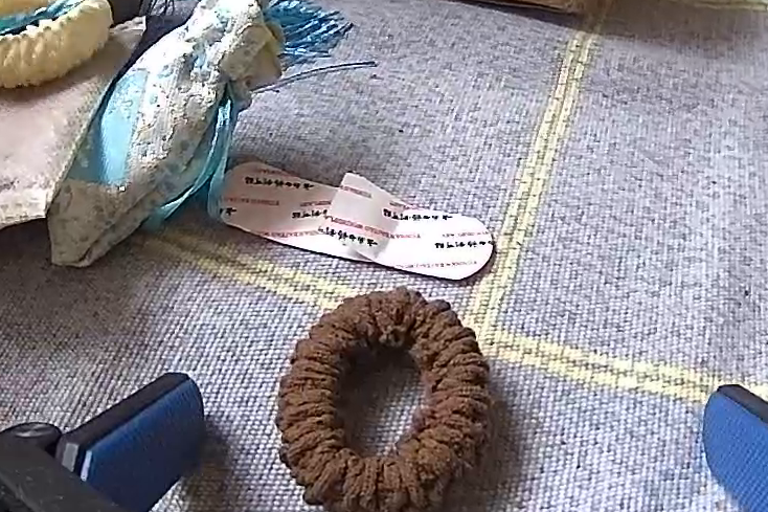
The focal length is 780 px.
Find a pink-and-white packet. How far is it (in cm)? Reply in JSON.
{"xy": [367, 227], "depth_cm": 18.1}
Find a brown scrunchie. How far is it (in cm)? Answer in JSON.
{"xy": [383, 419], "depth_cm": 15.0}
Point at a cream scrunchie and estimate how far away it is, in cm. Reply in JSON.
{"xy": [32, 39], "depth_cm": 16.2}
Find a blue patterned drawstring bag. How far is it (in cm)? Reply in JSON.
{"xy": [168, 116], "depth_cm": 16.2}
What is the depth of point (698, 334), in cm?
16.4
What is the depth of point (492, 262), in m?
0.177
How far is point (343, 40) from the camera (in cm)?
22.8
